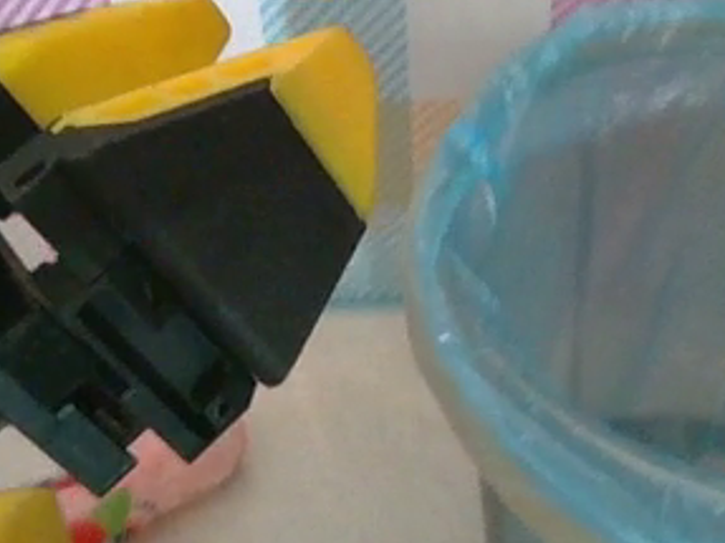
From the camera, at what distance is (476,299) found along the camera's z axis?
1.078 feet

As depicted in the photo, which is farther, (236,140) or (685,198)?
(685,198)

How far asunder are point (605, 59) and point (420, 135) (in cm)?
23.8

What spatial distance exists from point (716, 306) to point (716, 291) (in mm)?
13

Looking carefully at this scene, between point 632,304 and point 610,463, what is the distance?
263 mm

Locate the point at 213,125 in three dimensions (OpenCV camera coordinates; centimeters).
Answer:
(-2.5, -2.5, 17.2)

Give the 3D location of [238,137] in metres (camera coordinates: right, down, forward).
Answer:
(-0.021, -0.024, 0.175)

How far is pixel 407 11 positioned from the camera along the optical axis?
585mm

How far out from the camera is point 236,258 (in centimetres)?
18.1

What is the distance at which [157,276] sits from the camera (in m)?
0.179

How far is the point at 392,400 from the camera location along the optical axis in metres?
0.672

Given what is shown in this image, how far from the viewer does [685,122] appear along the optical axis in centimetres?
46.5

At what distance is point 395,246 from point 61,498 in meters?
0.277

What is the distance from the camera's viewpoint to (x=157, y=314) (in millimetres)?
184

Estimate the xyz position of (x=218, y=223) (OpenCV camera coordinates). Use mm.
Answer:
(-25, -9, 177)

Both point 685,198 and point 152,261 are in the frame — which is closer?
point 152,261

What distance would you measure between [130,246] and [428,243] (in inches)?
7.07

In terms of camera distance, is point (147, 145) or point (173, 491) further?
point (173, 491)

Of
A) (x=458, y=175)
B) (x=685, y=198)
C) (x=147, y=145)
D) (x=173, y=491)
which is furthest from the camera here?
(x=173, y=491)

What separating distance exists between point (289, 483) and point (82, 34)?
16.55 inches

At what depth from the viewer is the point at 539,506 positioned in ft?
1.049

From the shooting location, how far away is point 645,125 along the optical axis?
1.509 ft

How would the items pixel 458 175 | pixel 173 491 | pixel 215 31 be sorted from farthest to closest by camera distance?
pixel 173 491, pixel 458 175, pixel 215 31
